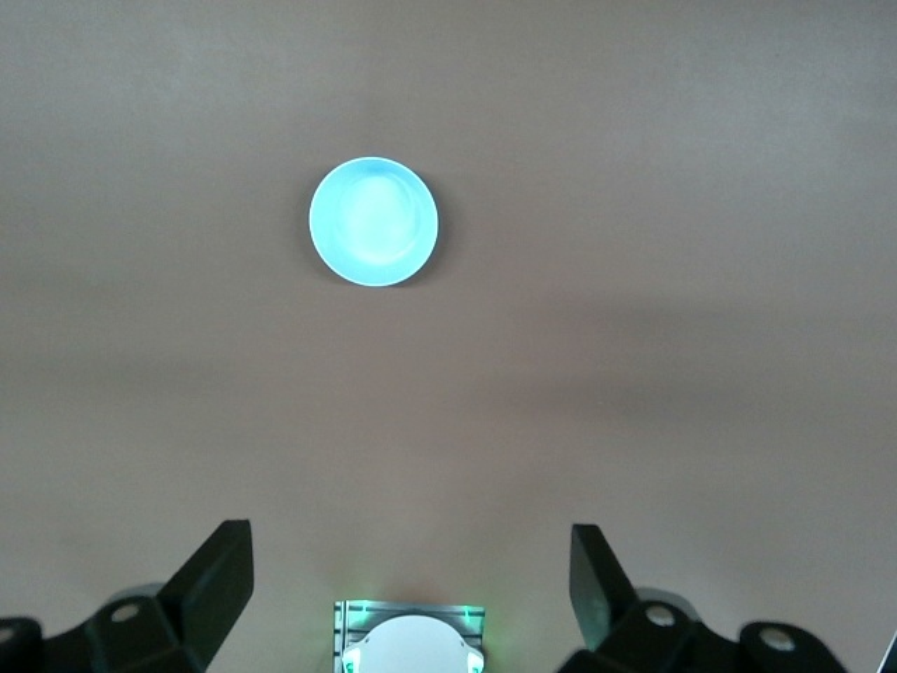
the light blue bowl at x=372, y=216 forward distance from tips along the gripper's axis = 40 centimetres
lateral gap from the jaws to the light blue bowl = Left 7 centimetres
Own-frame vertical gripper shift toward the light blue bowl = Up
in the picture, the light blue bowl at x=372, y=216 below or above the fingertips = Above
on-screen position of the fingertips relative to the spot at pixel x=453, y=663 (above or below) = Above
